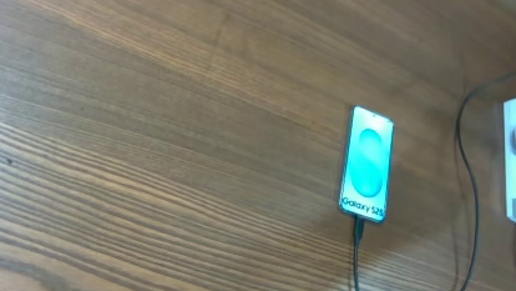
Suppose a robot drags the phone a little to the right. Relative to the image, is that toward the centre or away from the centre?
(A) toward the centre
(B) away from the centre
=> (B) away from the centre
Is the phone lost if only the right half of the frame is kept?
(A) yes
(B) no
=> (B) no
